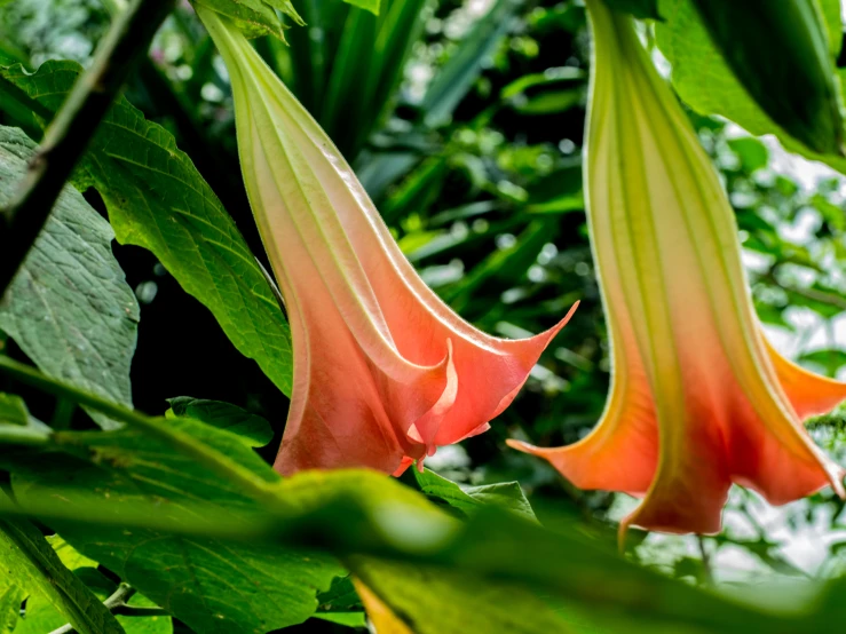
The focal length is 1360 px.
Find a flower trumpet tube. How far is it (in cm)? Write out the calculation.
Pixel: (355, 298)
Endpoints: (200, 6), (431, 452)
Apparent size = sqrt((431 - 200)**2 + (452 - 6)**2) = 502 px
Actual size ~ 19.0 cm
Depth = focal length * actual size / apparent size = 1360 * 19.0 / 502 = 51.5 cm
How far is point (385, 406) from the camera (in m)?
0.499
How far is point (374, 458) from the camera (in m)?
0.494
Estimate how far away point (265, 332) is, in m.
0.547
